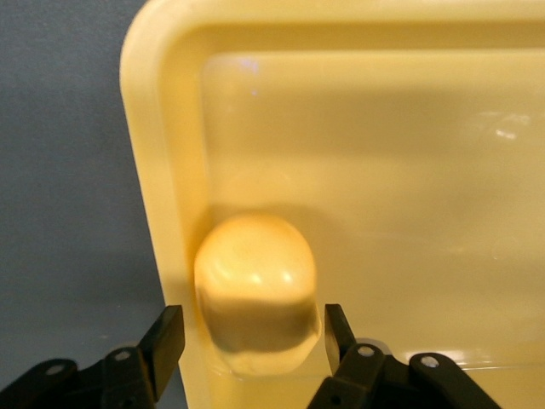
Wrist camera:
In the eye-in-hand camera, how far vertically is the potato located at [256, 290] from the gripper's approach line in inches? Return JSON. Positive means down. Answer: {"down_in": -1.1}
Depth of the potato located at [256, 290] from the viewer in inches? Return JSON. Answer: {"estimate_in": 5.5}
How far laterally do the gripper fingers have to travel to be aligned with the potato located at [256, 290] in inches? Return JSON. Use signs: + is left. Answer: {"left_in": -0.1}
